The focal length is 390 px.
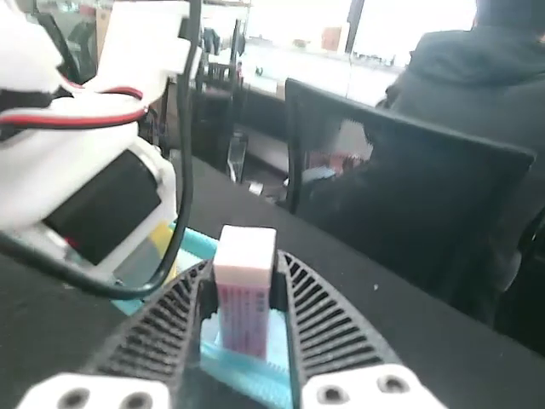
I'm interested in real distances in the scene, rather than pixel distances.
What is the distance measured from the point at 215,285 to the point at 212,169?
563mm

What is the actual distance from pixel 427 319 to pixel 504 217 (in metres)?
0.351

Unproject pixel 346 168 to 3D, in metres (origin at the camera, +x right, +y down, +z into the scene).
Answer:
(0.146, -0.059, 0.719)

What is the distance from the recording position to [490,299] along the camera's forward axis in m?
0.738

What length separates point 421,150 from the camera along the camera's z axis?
0.627 metres

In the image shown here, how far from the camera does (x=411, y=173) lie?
2.137 feet

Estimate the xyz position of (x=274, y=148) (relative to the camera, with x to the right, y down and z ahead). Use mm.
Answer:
(37, -288, 2156)

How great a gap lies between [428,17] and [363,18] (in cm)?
39.7

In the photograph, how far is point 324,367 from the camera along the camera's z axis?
8.3cm

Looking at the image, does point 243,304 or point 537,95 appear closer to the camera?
point 243,304

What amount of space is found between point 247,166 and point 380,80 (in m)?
0.860

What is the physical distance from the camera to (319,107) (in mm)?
701

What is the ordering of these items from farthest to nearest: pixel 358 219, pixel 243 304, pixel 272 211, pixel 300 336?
1. pixel 358 219
2. pixel 272 211
3. pixel 243 304
4. pixel 300 336

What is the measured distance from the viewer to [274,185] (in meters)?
2.161

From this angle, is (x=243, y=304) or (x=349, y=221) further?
(x=349, y=221)

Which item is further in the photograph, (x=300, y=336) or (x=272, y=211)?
(x=272, y=211)

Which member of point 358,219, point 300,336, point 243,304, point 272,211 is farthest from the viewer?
point 358,219

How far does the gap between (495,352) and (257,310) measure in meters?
0.335

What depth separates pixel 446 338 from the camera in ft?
1.220

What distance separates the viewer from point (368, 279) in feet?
1.450

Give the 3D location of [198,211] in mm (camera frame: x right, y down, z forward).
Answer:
(-94, 16, 527)

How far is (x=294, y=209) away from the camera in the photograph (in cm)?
80.4

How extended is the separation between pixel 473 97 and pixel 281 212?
364 millimetres
